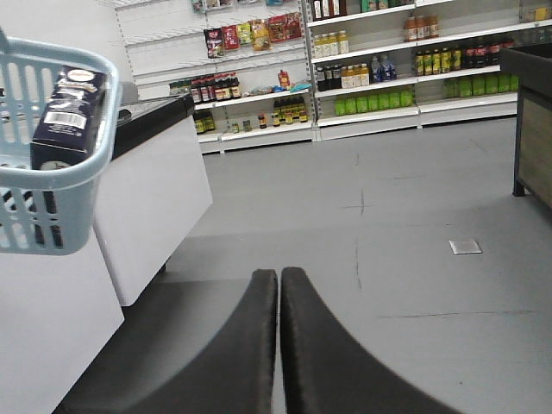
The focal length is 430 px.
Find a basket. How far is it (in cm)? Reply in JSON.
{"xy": [47, 206], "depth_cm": 37.4}
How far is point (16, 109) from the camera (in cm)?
46.0
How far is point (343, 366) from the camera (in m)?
0.072
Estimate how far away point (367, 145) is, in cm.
354.6
